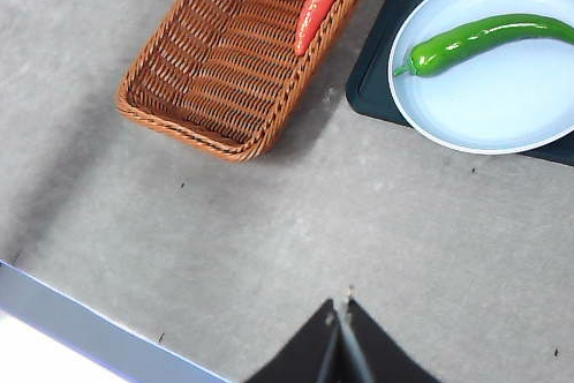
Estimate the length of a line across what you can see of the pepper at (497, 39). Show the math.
Physical span: about 14.4 cm
Opposite edges: (407, 56), (571, 26)
Span in pixels = sqrt((571 - 407)^2 + (56 - 26)^2) = 167 px
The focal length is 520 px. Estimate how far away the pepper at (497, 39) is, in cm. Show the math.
Distance from the camera = focal length * physical span / span in pixels = 520 * 14.4 / 167 = 44.8 cm
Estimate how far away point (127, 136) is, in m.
0.60
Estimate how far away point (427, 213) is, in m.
0.46
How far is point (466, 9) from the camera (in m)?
0.50
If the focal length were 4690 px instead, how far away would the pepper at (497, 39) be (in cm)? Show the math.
Distance from the camera = focal length * physical span / span in pixels = 4690 * 14.4 / 167 = 404.4 cm
